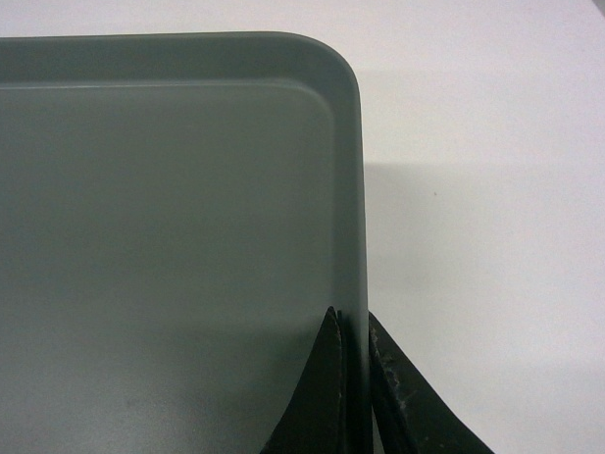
Prompt: Find the depth of the tray seen at (165, 207).
A: 7 cm
B: 13 cm
Response: B

Prompt: How far from the camera would you say point (328, 248) is?
A: 12 cm
B: 6 cm
C: 46 cm
D: 23 cm
Response: A

Prompt: Can you tell me which is farther away, point (455, 281) or point (232, 416)?
A: point (232, 416)
B: point (455, 281)
Response: B

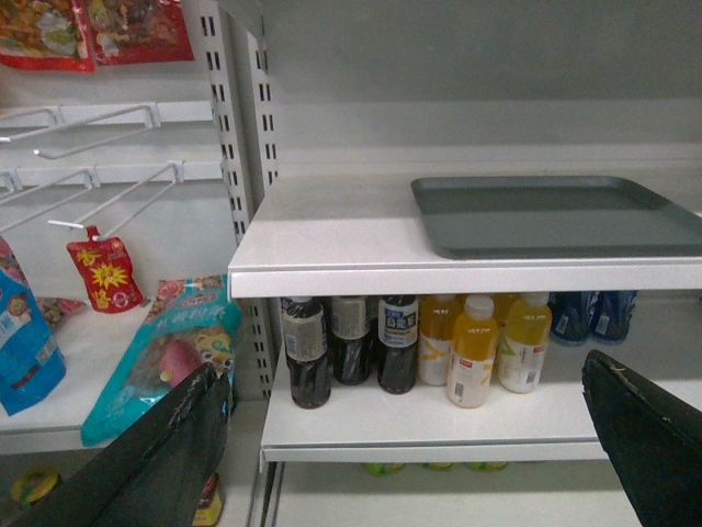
Prompt: Find the depth of point (305, 512).
A: 82 cm
B: 25 cm
C: 45 cm
D: 147 cm
Response: A

Prompt: How far from the camera would you say the teal snack bag seen at (166, 351) is?
A: 68 cm
B: 43 cm
Response: A

Prompt: Can you tell me which is farther away, point (635, 227) or the red packet seen at (104, 276)?
A: point (635, 227)
B: the red packet seen at (104, 276)
Response: B

